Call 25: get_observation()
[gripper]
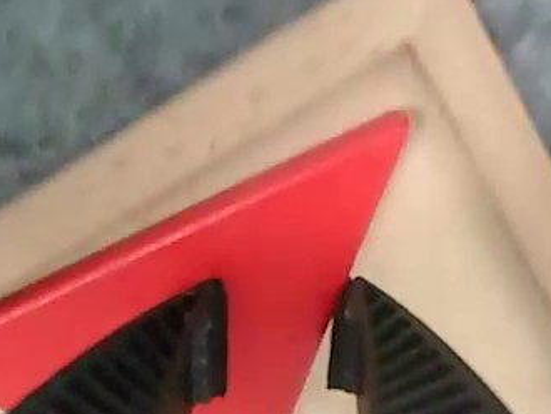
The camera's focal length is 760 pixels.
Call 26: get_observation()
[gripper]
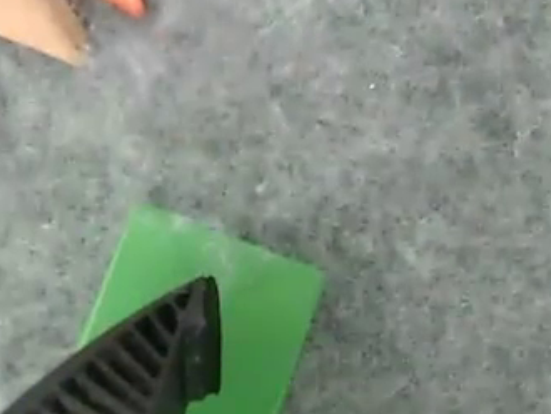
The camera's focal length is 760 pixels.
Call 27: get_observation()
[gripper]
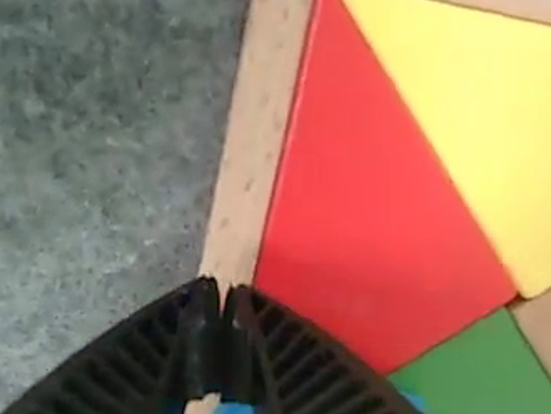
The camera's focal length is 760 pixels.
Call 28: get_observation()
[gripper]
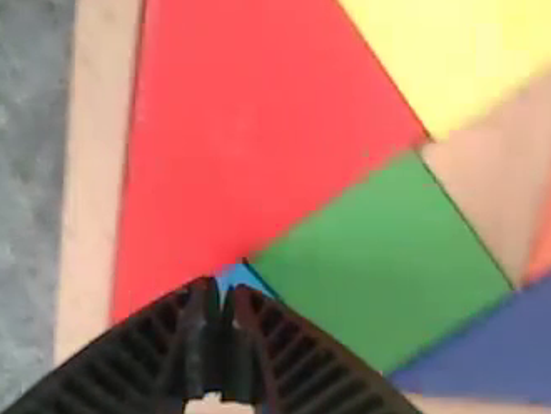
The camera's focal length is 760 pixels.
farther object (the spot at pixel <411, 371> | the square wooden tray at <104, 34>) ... The spot at pixel <411, 371>.
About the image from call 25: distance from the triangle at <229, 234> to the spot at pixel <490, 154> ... 45 millimetres.
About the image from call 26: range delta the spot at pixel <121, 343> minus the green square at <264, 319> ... -24 millimetres.
